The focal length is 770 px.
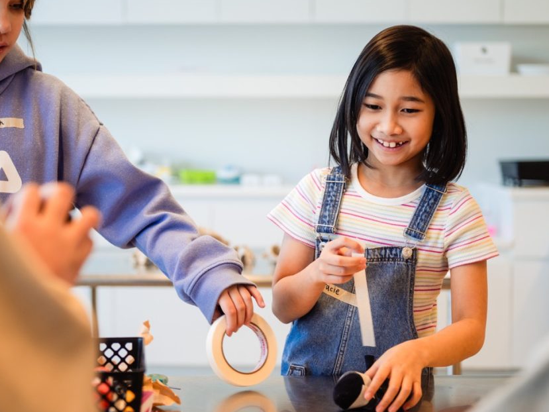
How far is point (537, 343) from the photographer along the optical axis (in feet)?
12.4

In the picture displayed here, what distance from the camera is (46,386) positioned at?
46cm

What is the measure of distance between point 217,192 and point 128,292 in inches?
26.0

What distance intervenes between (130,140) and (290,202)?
3082 mm

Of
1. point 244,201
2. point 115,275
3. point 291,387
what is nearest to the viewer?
point 291,387

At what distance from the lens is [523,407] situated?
479 millimetres

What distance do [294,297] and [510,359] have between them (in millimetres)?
2678

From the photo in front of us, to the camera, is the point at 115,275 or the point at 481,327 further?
the point at 115,275

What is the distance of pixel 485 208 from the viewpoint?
163 inches

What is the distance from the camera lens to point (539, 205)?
3679 millimetres

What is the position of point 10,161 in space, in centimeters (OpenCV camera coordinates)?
(-42, -7, 121)

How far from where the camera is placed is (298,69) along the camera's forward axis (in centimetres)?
438

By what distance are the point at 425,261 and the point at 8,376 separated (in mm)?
1028

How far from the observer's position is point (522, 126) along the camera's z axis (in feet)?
14.2

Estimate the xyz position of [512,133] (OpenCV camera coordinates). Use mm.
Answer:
(1338, -407, 4348)

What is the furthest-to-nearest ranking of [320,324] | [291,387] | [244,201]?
[244,201] > [320,324] > [291,387]

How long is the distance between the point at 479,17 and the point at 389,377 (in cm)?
339

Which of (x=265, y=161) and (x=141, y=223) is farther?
(x=265, y=161)

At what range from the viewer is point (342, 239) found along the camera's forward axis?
1.18 m

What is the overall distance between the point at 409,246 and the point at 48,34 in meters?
3.56

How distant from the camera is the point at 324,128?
4362 mm

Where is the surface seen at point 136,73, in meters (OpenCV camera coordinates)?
(-0.79, -0.76, 4.41)
